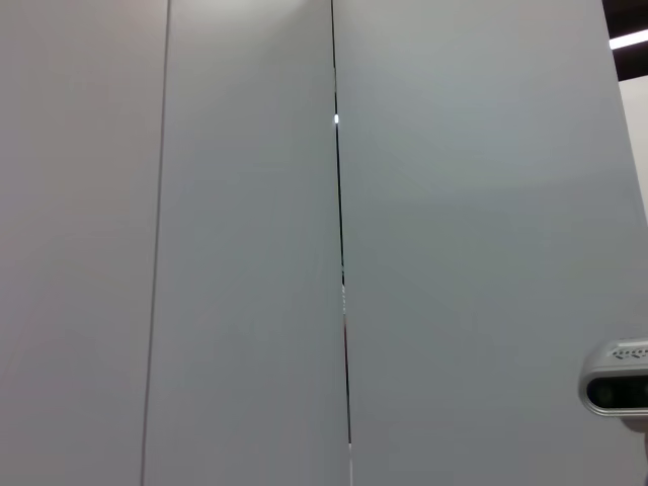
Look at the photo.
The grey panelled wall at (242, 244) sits 0.66 m from the camera.
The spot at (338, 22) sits 1.03 m from the camera.
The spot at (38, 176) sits 0.41 m from the camera.
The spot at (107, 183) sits 0.48 m from the camera.
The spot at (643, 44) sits 2.23 m from the camera.
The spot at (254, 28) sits 0.75 m from the camera.
